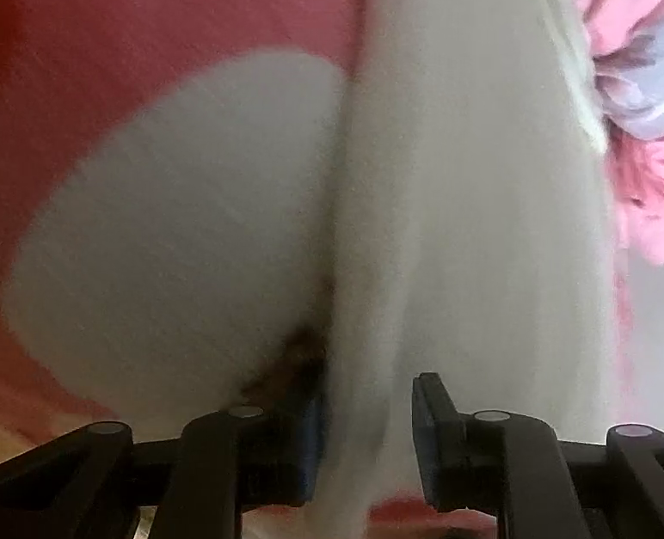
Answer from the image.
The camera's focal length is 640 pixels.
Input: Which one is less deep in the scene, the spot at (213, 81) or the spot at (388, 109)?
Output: The spot at (213, 81) is nearer.
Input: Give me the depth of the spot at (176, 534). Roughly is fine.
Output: 7cm from the camera.
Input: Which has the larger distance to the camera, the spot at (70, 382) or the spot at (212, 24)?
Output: The spot at (70, 382) is the more distant one.
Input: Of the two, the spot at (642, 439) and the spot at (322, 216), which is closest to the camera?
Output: Should be the spot at (642, 439).
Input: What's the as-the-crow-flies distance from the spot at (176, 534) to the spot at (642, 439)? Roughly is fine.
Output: About 7cm.
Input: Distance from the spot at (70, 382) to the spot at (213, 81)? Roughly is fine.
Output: About 7cm apart.
